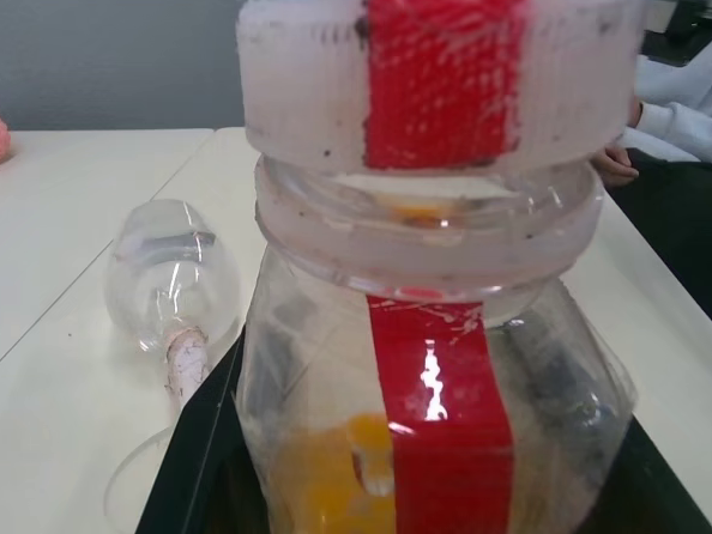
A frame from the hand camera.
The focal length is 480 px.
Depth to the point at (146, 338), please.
22.3 centimeters, roughly.
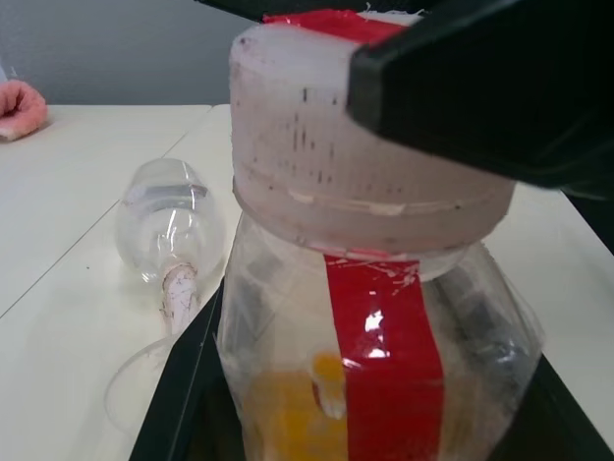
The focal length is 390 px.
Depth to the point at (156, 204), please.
23.0 centimeters, roughly.
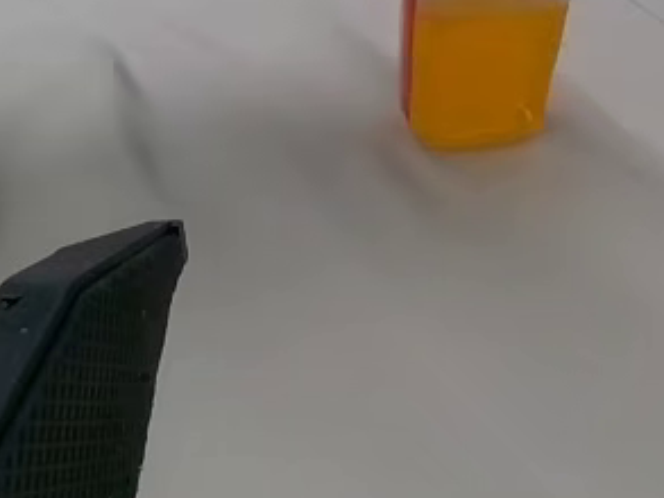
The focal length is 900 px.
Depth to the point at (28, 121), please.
35.9 centimeters, roughly.
